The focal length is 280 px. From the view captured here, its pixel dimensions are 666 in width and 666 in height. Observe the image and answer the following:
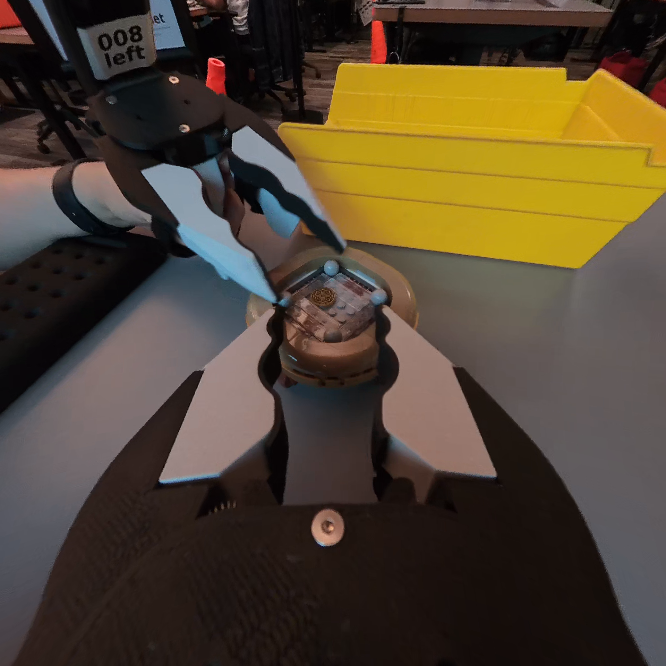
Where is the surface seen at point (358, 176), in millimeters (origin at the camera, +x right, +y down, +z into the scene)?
(21, -127, 227)

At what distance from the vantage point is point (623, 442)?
0.536 feet

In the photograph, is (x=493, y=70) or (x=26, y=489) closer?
(x=26, y=489)

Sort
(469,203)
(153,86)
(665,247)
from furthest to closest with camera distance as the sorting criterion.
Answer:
(665,247) > (469,203) > (153,86)

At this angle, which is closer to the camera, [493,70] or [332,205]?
[332,205]

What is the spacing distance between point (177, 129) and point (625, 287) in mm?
362

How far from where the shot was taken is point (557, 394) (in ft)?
0.60

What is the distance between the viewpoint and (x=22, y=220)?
24.8 centimetres

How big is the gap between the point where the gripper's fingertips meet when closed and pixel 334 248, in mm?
51

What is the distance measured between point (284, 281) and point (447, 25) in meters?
1.41

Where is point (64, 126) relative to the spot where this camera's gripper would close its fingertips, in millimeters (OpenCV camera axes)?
(-1812, -1384, 1733)

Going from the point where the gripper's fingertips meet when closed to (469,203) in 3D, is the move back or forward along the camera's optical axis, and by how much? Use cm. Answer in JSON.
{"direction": "forward", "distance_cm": 7.3}

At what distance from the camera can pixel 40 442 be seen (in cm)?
16.6

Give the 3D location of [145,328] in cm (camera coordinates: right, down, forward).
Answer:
(-14.7, -0.4, 21.9)

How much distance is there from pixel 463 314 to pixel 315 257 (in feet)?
0.42

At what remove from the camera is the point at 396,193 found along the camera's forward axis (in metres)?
0.23

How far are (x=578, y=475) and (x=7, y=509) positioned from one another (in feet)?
1.00

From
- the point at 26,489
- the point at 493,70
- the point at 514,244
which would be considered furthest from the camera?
the point at 493,70

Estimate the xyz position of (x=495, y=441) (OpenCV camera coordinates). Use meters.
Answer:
(0.040, 0.027, 0.069)

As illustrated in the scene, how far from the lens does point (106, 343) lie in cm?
21.0

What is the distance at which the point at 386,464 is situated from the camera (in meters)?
0.07

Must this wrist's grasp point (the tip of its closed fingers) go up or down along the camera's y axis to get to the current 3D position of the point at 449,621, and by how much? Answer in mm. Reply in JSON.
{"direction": "down", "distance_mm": 55}

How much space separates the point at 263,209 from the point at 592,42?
6559 mm

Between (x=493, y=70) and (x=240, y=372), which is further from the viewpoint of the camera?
(x=493, y=70)

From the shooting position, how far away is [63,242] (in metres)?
0.26

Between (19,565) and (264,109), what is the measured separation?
11.650ft

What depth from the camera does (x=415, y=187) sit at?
224mm
